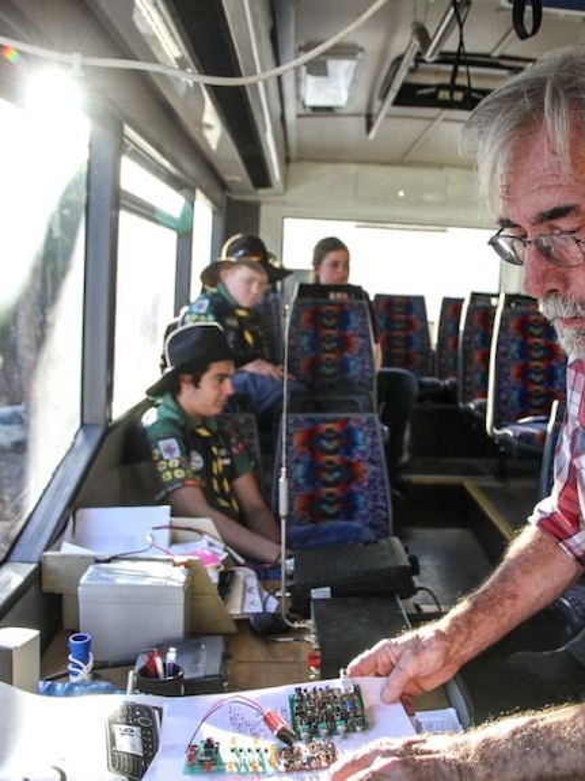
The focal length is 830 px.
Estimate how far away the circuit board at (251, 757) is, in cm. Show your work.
Edges: (185, 756), (337, 756)
Physical size ≈ 20.0 cm
Size in the image = 337 - 185 = 152 px
Distance from the camera = focal length * physical size / size in the image = 830 * 20.0 / 152 = 109.2 cm
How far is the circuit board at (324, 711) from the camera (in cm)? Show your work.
Edges: (289, 711), (368, 711)
Physical size ≈ 11.3 cm
Size in the image = 368 - 289 = 79 px
Distance from the camera = focal length * physical size / size in the image = 830 * 11.3 / 79 = 118.7 cm
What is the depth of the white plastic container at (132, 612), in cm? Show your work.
Edges: (77, 612), (187, 612)
Physical size ≈ 21.5 cm
Size in the image = 187 - 77 = 110 px
Distance from the camera = focal length * physical size / size in the image = 830 * 21.5 / 110 = 162.2 cm
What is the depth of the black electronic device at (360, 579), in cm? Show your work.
Edges: (288, 587), (415, 569)
Physical size ≈ 29.6 cm
Size in the image = sqrt((415 - 288)^2 + (587 - 569)^2) = 128 px
Distance from the camera = focal length * physical size / size in the image = 830 * 29.6 / 128 = 191.9 cm
